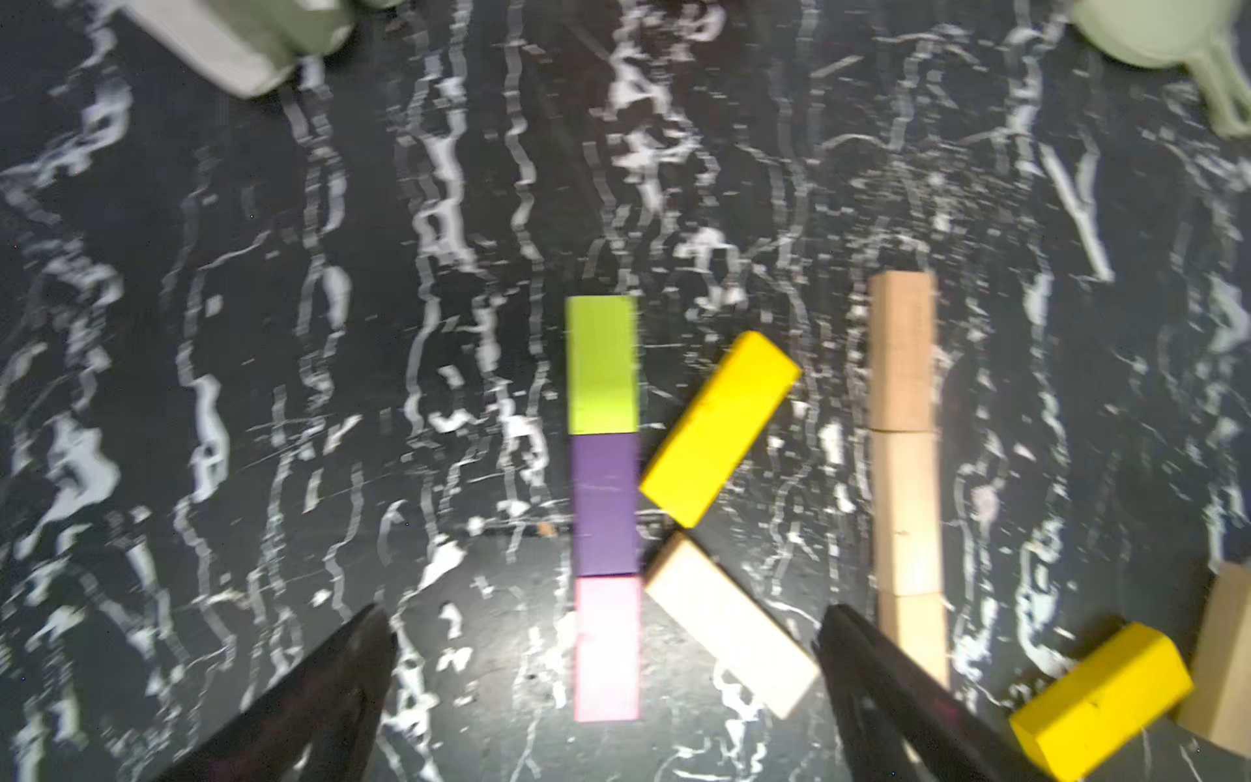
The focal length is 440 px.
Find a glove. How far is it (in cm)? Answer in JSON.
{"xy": [241, 42], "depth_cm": 19.8}
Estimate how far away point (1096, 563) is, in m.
0.242
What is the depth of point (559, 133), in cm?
22.0
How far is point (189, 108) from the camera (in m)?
0.204
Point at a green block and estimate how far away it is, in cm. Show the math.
Location: (597, 318)
Edge pixels: (600, 296), (604, 433)
Size in pixels = √((604 − 600)² + (433 − 296)²) = 137 px
True size ≈ 6.0 cm
Depth = focal length × true size / size in pixels = 440 × 6.0 / 137 = 19.3 cm
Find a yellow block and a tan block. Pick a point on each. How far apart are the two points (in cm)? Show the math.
Yellow block: at (705, 446), depth ≈ 20.7 cm
Tan block: at (901, 291), depth ≈ 22.0 cm
Gap in the image plane ≈ 12.4 cm
Depth gap = 22.0 − 20.7 = 1.3 cm
Straight-line distance = √(gap in the image plane² + depth gap²) = √(12.4² + 1.3²) = 12.5 cm
